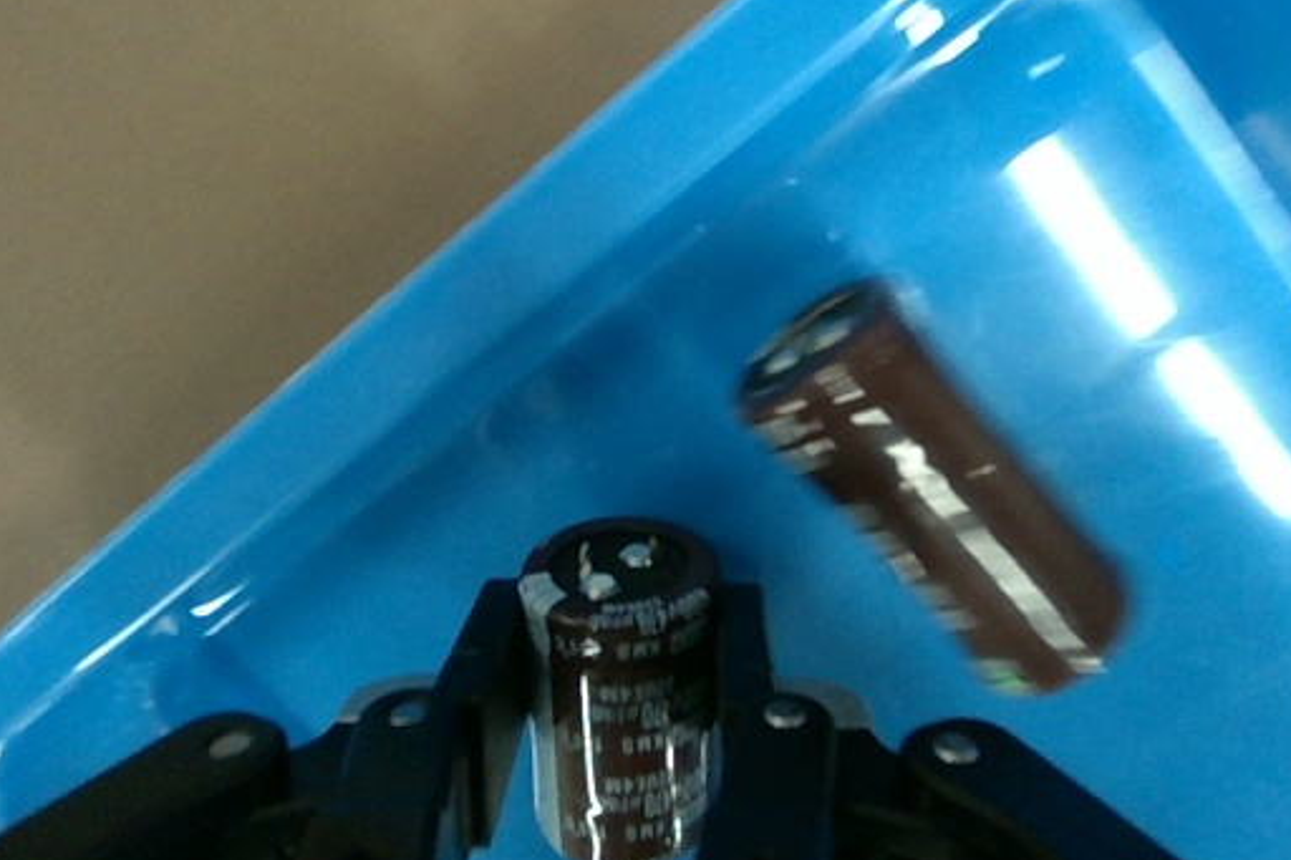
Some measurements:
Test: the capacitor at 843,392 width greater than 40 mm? no
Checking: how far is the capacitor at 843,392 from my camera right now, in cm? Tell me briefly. The distance between the lens and the capacitor at 843,392 is 13.0 cm.
